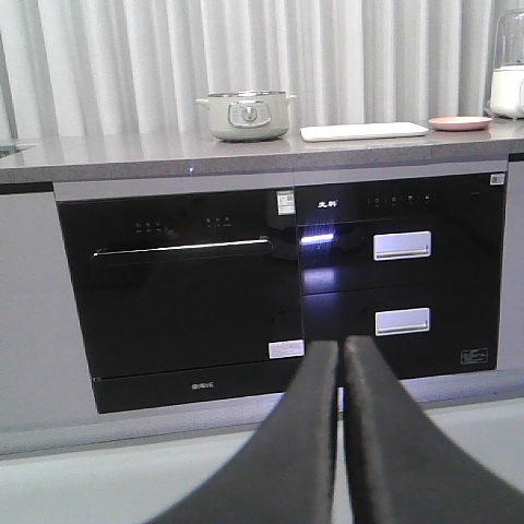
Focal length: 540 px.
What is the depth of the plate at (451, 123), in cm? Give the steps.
Real span ≈ 17.9 cm
Endpoints: (429, 123), (489, 123)
Apparent span = 489 - 429 = 60 px
Distance from the camera = focal length * real span / apparent span = 540 * 17.9 / 60 = 161.1 cm
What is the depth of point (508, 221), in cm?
150.9
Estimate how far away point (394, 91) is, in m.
1.971
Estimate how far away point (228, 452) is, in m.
1.511
